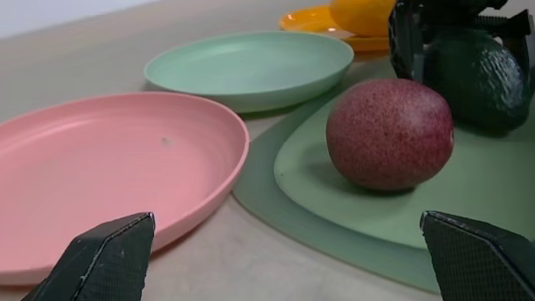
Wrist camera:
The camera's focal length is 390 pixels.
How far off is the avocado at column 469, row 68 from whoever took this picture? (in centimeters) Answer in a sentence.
The avocado at column 469, row 68 sits 24.3 cm from the camera.
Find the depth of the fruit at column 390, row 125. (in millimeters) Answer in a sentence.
Relative to the camera, the fruit at column 390, row 125 sits at a depth of 179 mm.
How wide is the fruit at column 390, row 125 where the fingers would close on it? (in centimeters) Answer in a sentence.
A grasp on the fruit at column 390, row 125 requires a jaw opening of about 5.9 cm.
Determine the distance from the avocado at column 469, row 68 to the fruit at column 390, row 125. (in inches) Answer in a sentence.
The 3D distance between the avocado at column 469, row 68 and the fruit at column 390, row 125 comes to 4.3 in.
